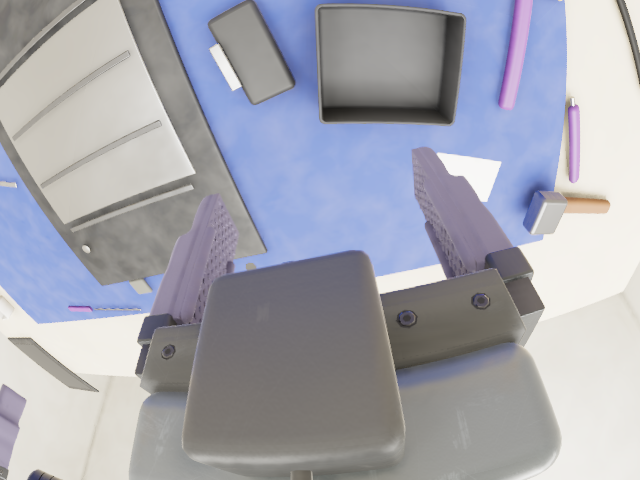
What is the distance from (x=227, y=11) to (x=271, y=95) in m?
0.094

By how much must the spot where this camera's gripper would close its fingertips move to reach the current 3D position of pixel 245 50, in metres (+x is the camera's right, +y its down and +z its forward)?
(-0.068, -0.151, 0.097)

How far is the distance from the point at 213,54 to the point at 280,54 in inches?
2.46

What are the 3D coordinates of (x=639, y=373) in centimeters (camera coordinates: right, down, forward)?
(218.3, 91.2, 125.8)

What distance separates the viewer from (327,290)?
5.1 centimetres

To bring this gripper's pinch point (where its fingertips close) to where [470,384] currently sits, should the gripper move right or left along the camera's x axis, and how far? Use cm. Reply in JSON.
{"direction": "right", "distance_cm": 2.9}

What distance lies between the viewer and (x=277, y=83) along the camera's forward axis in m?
0.276

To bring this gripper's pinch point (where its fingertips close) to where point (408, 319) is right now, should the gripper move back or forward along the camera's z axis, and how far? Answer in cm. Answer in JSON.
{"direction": "back", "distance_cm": 9.0}

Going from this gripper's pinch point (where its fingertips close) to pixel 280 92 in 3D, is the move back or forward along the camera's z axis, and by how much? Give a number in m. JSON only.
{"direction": "forward", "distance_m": 0.127}

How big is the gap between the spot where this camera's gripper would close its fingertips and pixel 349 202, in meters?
0.235

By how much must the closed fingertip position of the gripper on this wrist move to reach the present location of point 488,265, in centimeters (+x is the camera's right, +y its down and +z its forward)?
(4.9, 3.1, -7.3)

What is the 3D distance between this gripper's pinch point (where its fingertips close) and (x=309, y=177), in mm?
214

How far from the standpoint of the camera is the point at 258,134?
32.9 cm

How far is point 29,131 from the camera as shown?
0.933ft

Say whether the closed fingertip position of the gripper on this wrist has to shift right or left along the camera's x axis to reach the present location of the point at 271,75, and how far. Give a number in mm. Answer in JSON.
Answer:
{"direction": "left", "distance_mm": 45}

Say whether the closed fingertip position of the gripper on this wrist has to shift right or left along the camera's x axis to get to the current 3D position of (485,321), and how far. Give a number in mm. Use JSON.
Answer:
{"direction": "right", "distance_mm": 37}

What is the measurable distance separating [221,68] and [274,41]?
0.180ft

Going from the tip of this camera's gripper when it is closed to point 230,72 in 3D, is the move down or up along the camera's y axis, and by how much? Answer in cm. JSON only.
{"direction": "up", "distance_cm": 13.2}

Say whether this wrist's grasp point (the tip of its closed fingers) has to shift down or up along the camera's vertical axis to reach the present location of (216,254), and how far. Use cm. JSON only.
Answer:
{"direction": "down", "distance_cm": 3.0}

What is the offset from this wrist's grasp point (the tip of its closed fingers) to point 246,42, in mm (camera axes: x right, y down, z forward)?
(-66, -157, 92)
